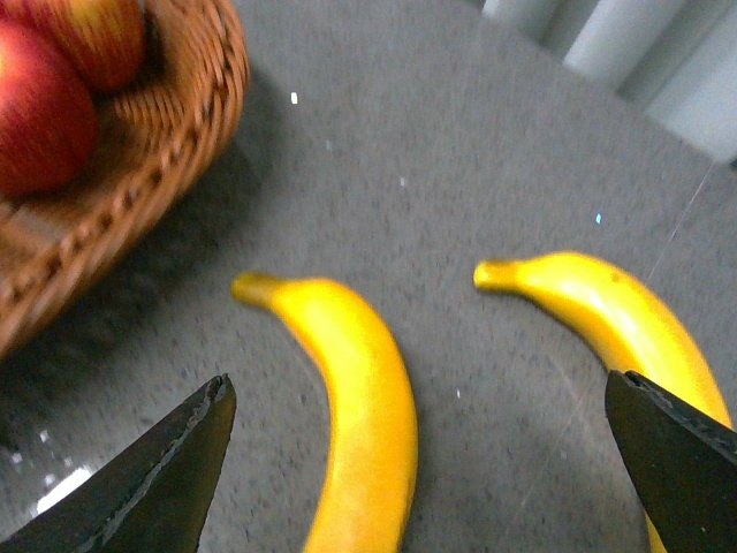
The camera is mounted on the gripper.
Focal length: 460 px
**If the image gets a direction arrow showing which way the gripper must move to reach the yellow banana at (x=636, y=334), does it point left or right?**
right

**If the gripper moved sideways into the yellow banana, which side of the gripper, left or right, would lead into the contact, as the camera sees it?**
right

